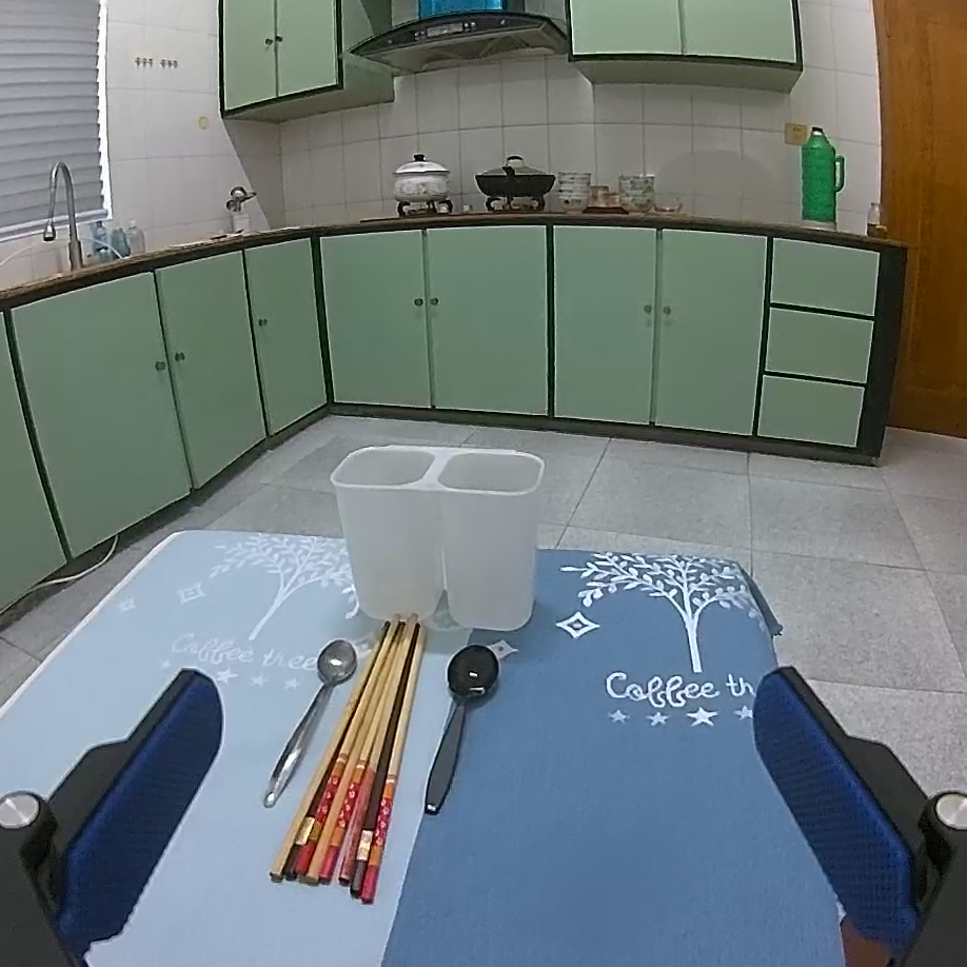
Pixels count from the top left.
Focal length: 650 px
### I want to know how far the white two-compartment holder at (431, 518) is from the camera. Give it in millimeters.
451

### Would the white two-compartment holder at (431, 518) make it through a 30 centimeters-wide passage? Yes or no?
yes

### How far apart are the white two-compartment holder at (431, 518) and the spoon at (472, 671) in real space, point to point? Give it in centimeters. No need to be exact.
11

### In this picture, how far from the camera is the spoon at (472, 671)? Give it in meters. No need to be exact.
0.43

